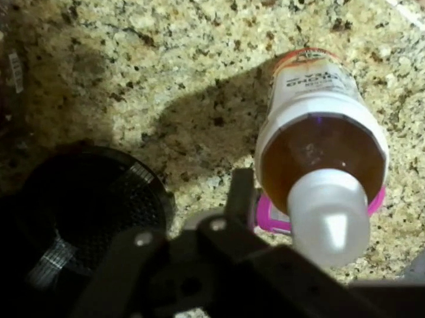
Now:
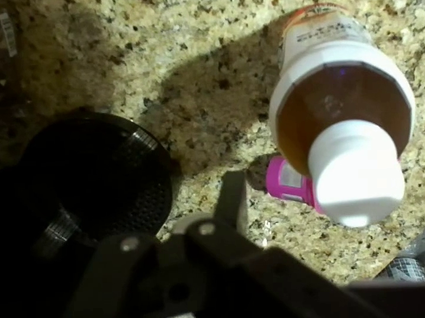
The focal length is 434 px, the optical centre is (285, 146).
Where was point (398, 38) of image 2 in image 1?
[383, 82]
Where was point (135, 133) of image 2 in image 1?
[132, 167]
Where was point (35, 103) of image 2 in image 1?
[37, 135]
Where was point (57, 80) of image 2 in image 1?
[59, 114]
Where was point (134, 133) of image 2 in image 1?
[131, 167]
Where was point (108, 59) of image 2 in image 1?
[109, 96]
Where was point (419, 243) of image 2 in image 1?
[407, 275]
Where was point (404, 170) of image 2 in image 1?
[389, 206]
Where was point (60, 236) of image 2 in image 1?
[55, 264]
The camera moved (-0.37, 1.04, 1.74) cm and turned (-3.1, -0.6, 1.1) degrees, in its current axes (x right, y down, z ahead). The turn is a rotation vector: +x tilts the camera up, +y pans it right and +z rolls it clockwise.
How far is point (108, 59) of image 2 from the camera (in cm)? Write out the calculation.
Match in image 1: (109, 96)
Lens distortion: small
With the camera's turn undone = (109, 96) rotated by (3.1, 0.6, -1.1) degrees = (112, 76)
Shift in y = 76 - 59 = 17 px
Pixels from centre = 76 - 146 = -70 px
Depth = (focal length * move down - pixels from centre * move ahead) / shift = (434 * 1.04 - (-70) * 1.74) / 17 = (451.36 - (-121.8)) / 17 = 573.16 / 17 = 33.7 cm
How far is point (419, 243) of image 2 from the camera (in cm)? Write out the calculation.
Match in image 1: (407, 275)
Lens distortion: small
With the camera's turn undone = (407, 275) rotated by (3.1, 0.6, -1.1) degrees = (412, 248)
Shift in x = 412 - 419 = -7 px, too small to triangulate
Depth by eye ≈ 60.4 cm
